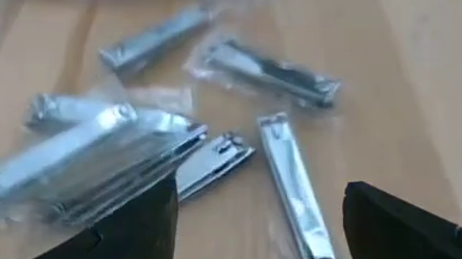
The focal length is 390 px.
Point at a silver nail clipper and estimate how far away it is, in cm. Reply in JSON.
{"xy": [279, 138], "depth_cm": 18.2}
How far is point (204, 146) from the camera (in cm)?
17.8
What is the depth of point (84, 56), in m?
0.217
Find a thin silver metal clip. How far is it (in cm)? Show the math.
Position in the image: (225, 151)
Opposite edges: (199, 150), (219, 179)
Apparent size = sqrt((219 - 199)**2 + (179 - 150)**2) = 35 px
True size ~ 1.6 cm
Depth = focal length * true size / apparent size = 390 * 1.6 / 35 = 17.8 cm
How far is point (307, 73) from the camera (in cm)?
20.3
